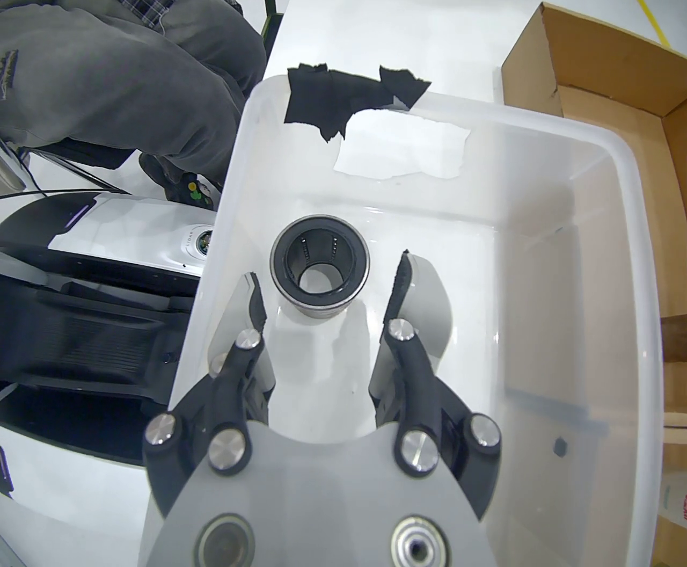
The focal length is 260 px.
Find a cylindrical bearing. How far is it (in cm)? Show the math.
Location: (323, 239)
Edge pixels: (285, 228), (354, 297)
Span in pixels = √((354 − 285)² + (297 − 228)²) = 98 px
Real span ≈ 5.7 cm
Distance = focal length × real span / span in pixels = 260 × 5.7 / 98 = 15.1 cm
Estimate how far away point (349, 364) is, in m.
0.187
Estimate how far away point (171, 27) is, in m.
0.353
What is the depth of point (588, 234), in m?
0.130
